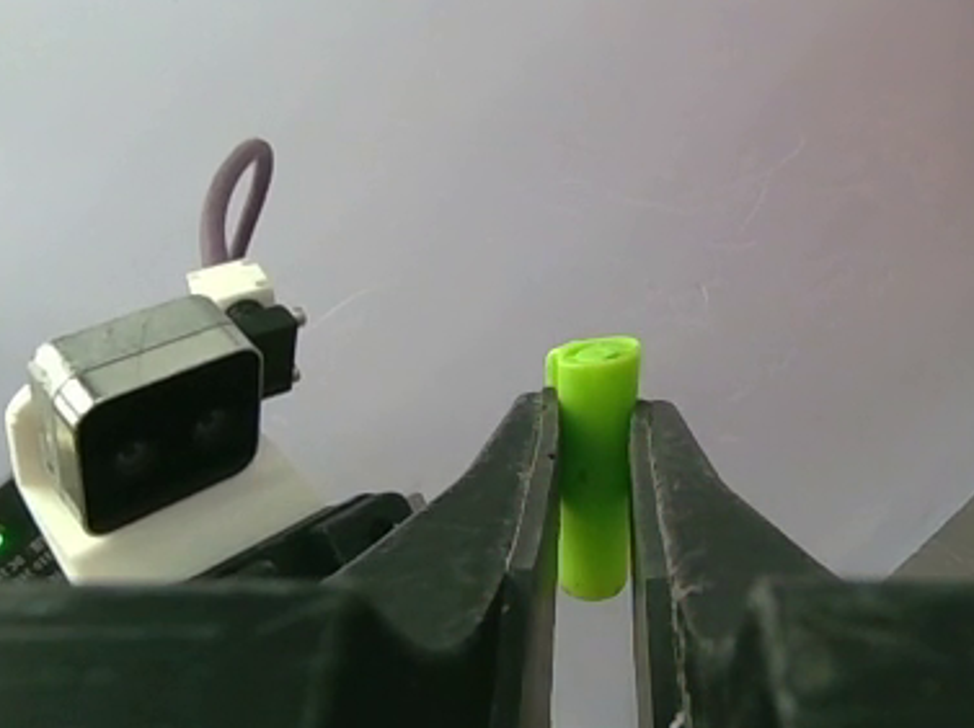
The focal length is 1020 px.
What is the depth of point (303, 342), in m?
0.767
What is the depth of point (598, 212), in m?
0.800
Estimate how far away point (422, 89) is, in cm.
76.9
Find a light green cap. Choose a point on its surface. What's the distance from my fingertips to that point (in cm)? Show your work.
Where the fingertips would meet: pixel (596, 420), depth ≈ 14.9 cm
Light green cap: pixel (592, 458), depth ≈ 14.1 cm
Forward = object depth − fingertip depth = 14.1 − 14.9 = -0.8 cm
Right of the fingertips ≈ 0.0 cm
Down from the fingertips ≈ 0.4 cm
Distance = √(forward² + right² + down²) = √((-0.8)² + 0.0² + 0.4²) = 0.9 cm
